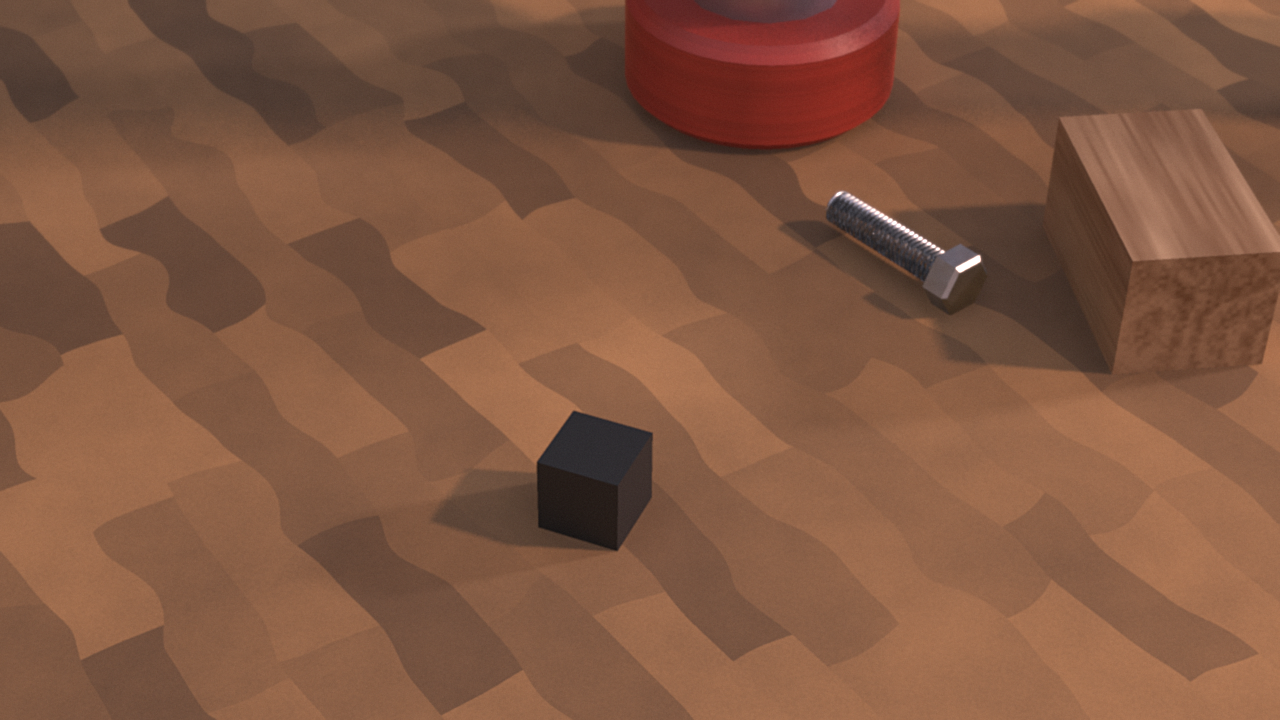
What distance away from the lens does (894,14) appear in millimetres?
637

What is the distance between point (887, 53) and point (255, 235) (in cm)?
19.3

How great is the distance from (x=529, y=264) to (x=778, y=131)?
90 millimetres

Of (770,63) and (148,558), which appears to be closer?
(148,558)

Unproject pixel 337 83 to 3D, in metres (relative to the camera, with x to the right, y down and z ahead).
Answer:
(-0.093, -0.085, 0.665)

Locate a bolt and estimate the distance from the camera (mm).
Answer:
[912,253], 578 mm

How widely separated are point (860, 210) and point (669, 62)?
7.8 cm

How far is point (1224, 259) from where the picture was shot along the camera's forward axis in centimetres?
53.6

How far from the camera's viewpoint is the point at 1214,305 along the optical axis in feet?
1.786

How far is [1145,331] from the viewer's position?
547 mm

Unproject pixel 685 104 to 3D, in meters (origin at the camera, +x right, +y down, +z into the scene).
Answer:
(0.013, -0.075, 0.632)

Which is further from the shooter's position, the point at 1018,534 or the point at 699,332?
the point at 699,332

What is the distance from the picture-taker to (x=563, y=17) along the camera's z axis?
69.9 cm

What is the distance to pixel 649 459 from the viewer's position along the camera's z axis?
506 millimetres

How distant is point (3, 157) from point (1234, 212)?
348 millimetres

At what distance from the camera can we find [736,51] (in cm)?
61.6

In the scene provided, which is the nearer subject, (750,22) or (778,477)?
(778,477)

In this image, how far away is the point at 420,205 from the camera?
61.3cm
